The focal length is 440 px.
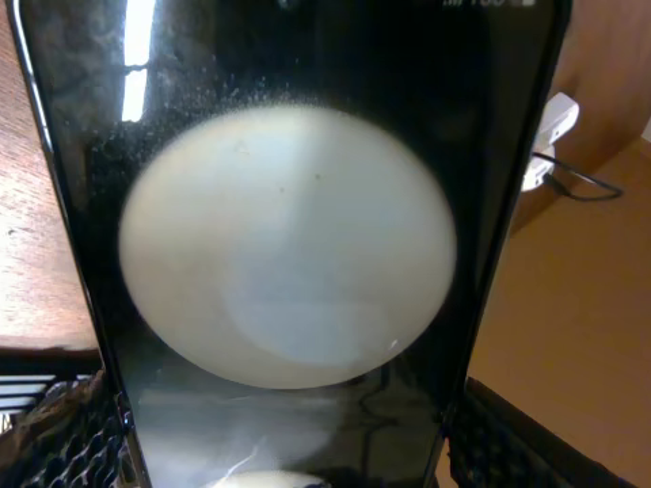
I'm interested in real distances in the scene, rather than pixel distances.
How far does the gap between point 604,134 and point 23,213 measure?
0.822 metres

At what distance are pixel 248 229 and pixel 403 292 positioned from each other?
0.030 metres

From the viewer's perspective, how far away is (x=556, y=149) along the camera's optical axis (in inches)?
26.64

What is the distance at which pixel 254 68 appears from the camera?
0.061 metres

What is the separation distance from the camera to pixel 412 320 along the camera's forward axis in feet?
0.276

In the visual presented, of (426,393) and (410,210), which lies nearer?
(410,210)

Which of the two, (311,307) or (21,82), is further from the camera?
(21,82)

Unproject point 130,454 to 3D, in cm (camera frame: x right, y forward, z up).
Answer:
(-4.3, 9.4, -4.7)

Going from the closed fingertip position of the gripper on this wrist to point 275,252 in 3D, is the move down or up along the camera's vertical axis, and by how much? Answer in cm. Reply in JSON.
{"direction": "up", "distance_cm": 3.2}

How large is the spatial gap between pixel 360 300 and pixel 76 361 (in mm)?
406

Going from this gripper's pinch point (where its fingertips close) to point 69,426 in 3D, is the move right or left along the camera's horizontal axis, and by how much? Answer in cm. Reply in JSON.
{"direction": "left", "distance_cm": 3.4}

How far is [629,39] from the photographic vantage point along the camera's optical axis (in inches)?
20.77

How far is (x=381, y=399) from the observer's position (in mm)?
94

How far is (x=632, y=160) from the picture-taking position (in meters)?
0.888

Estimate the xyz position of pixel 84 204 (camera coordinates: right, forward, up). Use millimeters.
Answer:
(-38, 67, 6)

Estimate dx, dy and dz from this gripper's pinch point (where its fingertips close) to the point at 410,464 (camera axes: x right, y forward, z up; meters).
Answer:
(0.028, 0.012, -0.019)

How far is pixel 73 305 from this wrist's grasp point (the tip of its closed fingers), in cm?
31.0

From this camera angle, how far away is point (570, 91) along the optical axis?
544 mm

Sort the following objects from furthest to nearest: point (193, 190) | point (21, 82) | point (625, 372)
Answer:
point (625, 372), point (21, 82), point (193, 190)

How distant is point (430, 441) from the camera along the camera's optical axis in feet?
0.337

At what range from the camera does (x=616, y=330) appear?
79.5 cm

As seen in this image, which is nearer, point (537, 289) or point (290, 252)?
point (290, 252)

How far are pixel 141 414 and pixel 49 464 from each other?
0.026m

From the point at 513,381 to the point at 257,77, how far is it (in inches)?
34.60

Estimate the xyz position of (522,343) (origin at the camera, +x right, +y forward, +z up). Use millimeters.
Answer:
(362, 838, -184)

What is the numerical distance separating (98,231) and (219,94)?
1.18 inches

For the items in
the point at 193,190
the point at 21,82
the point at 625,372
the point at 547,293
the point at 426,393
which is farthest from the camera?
the point at 547,293
